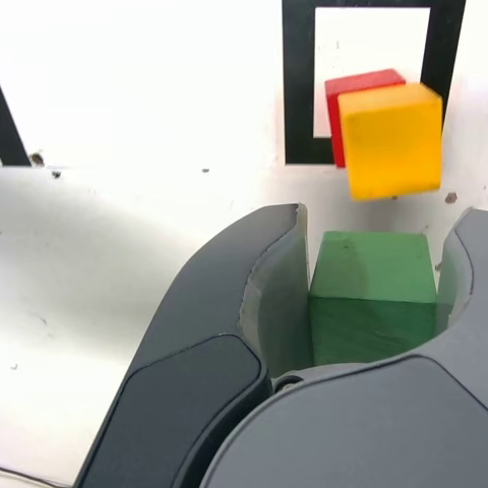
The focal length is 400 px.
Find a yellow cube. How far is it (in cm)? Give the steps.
Location: (391, 124)
Edge pixels: (343, 147), (440, 135)
Size in pixels = sqrt((440 - 343)**2 + (147 - 135)**2) = 98 px
Actual size ~ 4.0 cm
Depth = focal length * actual size / size in pixels = 400 * 4.0 / 98 = 16.3 cm
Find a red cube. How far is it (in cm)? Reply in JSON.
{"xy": [389, 76], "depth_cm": 20.6}
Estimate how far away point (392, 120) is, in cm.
16.2
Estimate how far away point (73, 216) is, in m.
0.28
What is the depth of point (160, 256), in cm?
29.7
